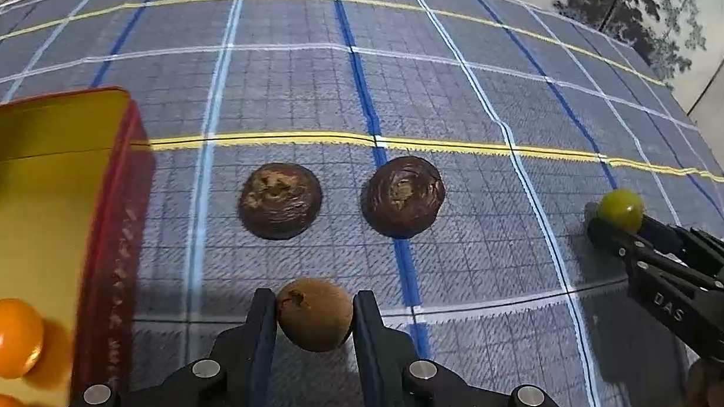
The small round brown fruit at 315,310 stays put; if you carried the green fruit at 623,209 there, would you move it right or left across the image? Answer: Left.
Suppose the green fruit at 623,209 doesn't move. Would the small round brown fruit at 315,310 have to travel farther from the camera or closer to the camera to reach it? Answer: Farther.
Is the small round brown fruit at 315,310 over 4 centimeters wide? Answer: No.
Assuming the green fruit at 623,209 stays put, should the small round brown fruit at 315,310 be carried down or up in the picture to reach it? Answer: Up.
